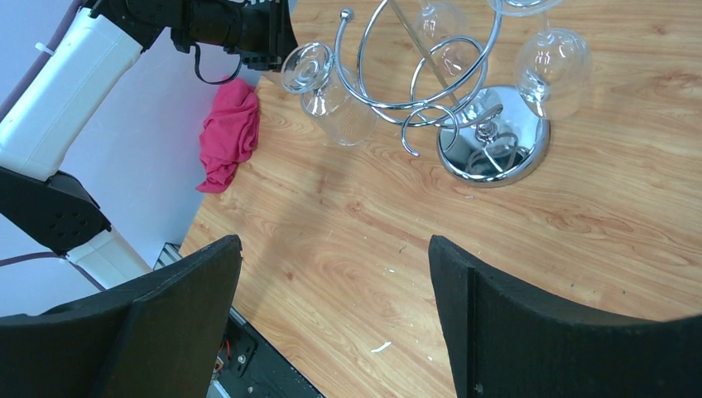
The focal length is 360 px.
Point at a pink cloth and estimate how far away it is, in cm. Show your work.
Location: (230, 134)
Opposite edges: (212, 192), (244, 83)
Size in pixels = sqrt((244 - 212)**2 + (192 - 83)**2) = 114 px
Real size ~ 25.5 cm
Distance = focal length * real size / size in pixels = 360 * 25.5 / 114 = 80.5 cm
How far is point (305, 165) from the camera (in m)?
0.68
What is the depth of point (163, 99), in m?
0.75
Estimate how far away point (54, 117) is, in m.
0.37
